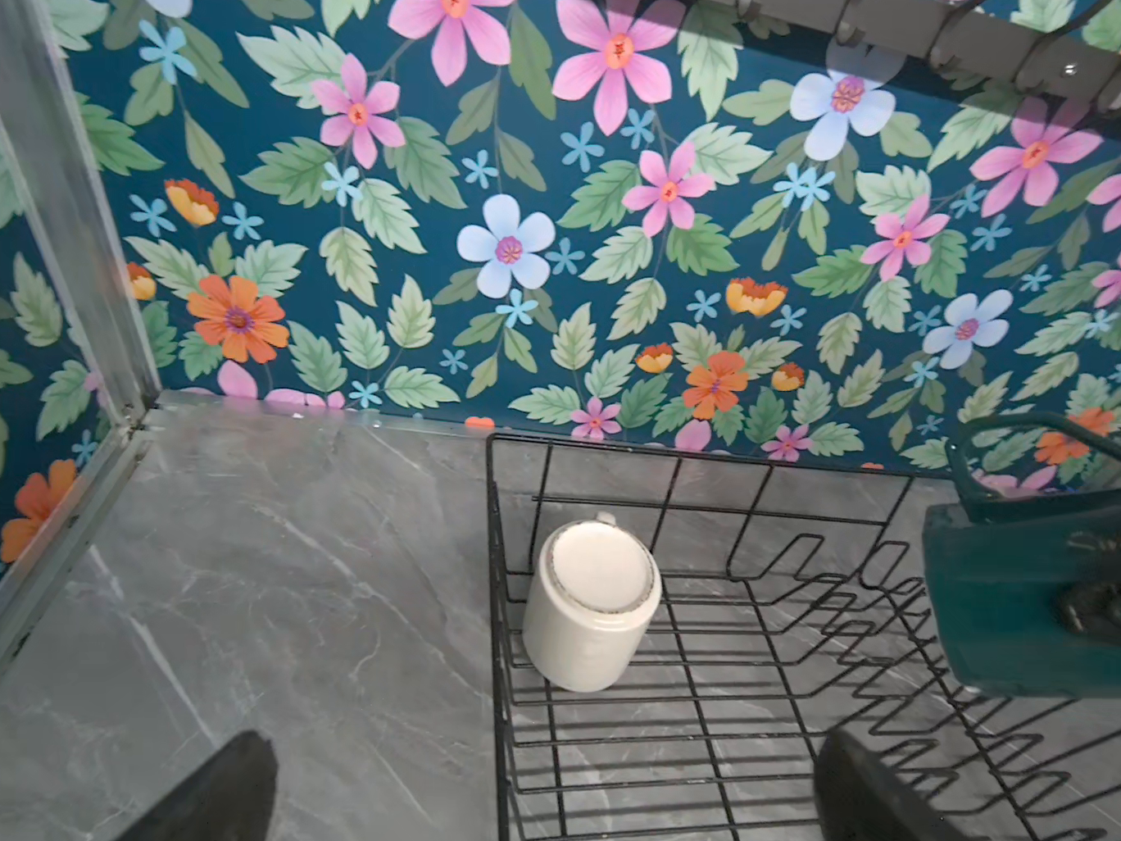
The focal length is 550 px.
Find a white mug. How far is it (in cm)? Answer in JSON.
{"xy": [596, 575], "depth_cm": 35.5}
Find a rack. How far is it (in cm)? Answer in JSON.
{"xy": [656, 776], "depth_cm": 37.5}
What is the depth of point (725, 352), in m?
0.59
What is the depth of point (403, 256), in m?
0.50
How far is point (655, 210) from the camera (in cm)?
49.4
